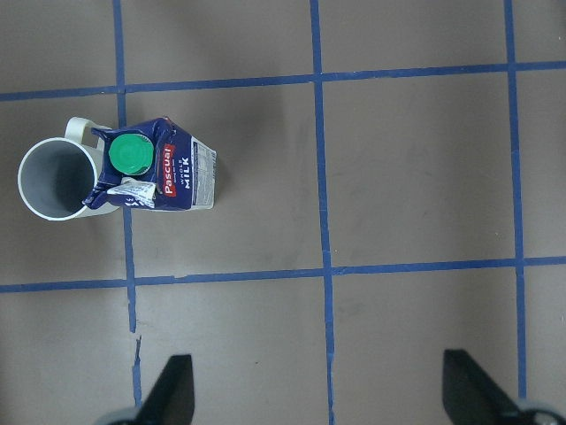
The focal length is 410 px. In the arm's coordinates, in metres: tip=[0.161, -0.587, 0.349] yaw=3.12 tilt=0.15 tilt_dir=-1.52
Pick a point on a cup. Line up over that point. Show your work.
Cup: pixel (56, 180)
Going straight down, the gripper lands at: (299, 268)
Gap right in the picture ≈ -0.274 m
Gap up in the picture ≈ 0.112 m
Picture right, in the arm's axes = (cos(yaw), sin(yaw)) = (cos(3.12), sin(3.12)) = (-1.000, 0.022)
Picture up, in the arm's axes = (-sin(yaw), cos(yaw)) = (-0.022, -1.000)
Move = gap right × picture right + gap up × picture up = -0.274 × (-1.000, 0.022) + 0.112 × (-0.022, -1.000) = (0.272, -0.118) m
New position = tip + move = (0.161, -0.587) + (0.272, -0.118) = (0.433, -0.705) m
Distance to move = √(0.272² + (-0.118)²) = 0.296 m
Already lined up (within 0.02 m)? 0.296 ≥ 0.02, so no
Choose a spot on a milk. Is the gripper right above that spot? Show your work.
Milk: pixel (155, 169)
Going straight down, the gripper lands at: (299, 268)
Gap right in the picture ≈ -0.111 m
Gap up in the picture ≈ 0.099 m
Picture right, in the arm's axes = (cos(yaw), sin(yaw)) = (cos(3.12), sin(3.12)) = (-1.000, 0.022)
Picture up, in the arm's axes = (-sin(yaw), cos(yaw)) = (-0.022, -1.000)
Move = gap right × picture right + gap up × picture up = -0.111 × (-1.000, 0.022) + 0.099 × (-0.022, -1.000) = (0.109, -0.101) m
New position = tip + move = (0.161, -0.587) + (0.109, -0.101) = (0.270, -0.688) m
Distance to move = √(0.109² + (-0.101)²) = 0.149 m
Lined up (within 0.02 m)? 0.149 ≥ 0.02, so no
